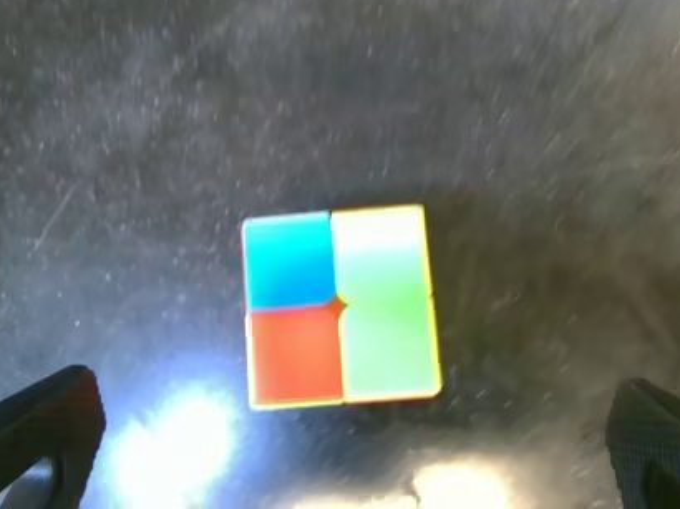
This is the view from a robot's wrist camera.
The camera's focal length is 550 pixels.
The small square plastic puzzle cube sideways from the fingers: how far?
Left by 6 mm
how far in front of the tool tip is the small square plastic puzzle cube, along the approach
48 mm
